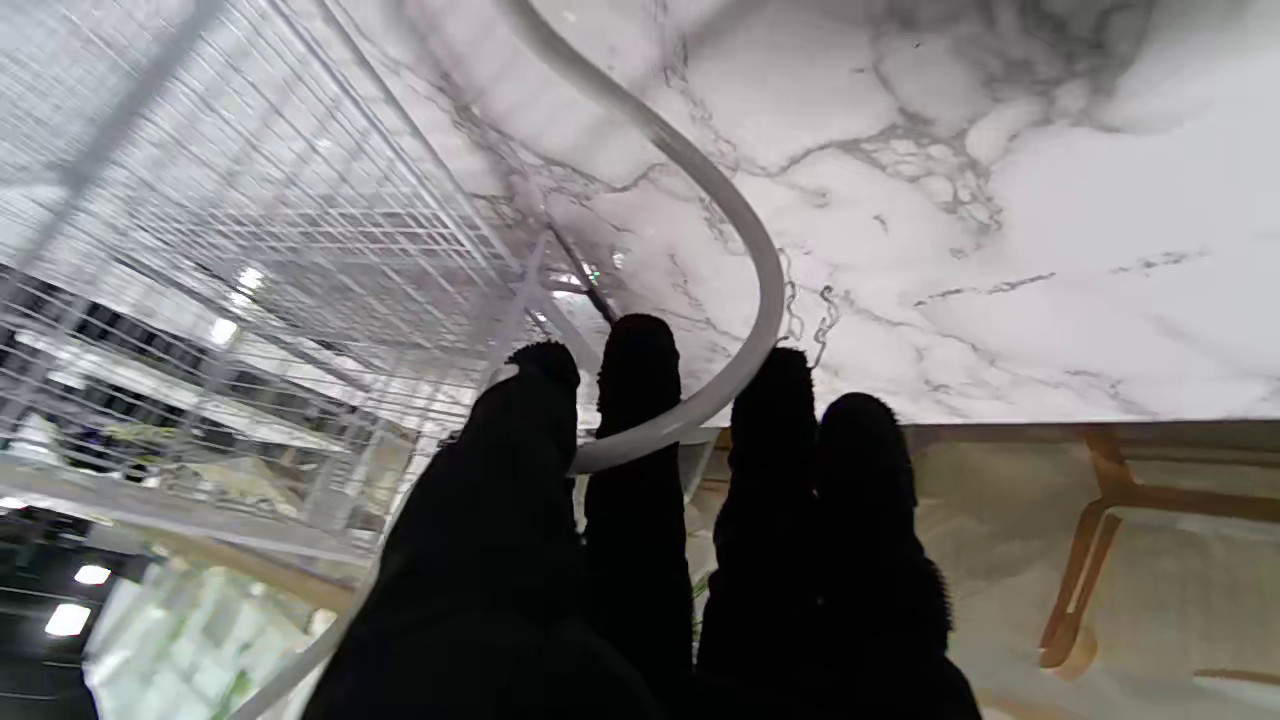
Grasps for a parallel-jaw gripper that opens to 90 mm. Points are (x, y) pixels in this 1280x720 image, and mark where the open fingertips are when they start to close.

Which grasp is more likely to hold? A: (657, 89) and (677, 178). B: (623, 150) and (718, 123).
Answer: A

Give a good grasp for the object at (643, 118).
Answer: [[661, 96], [683, 188]]

